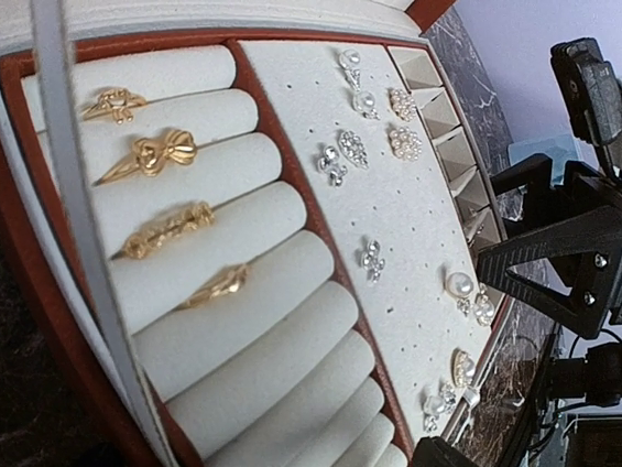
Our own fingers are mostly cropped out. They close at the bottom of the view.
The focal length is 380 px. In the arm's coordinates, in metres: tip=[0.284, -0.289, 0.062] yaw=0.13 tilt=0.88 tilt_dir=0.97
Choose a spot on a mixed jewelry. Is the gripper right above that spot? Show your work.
Mixed jewelry: pixel (167, 226)
Where the gripper would land: (271, 466)
Gap right in the picture ~ -0.036 m
Gap up in the picture ~ 0.057 m
Picture right, in the arm's axes = (cos(yaw), sin(yaw)) = (cos(0.13), sin(0.13)) = (0.992, 0.130)
Picture up, in the arm's axes = (-sin(yaw), cos(yaw)) = (-0.130, 0.992)
Move = gap right * picture right + gap up * picture up = -0.036 * (0.992, 0.130) + 0.057 * (-0.130, 0.992) = (-0.043, 0.052) m
Goal = tip + move = (0.284, -0.289) + (-0.043, 0.052) = (0.241, -0.237) m
Distance to move = sqrt((-0.043)**2 + 0.052**2) = 0.067 m
Lined up (within 0.02 m)? 0.067 >= 0.02, so no
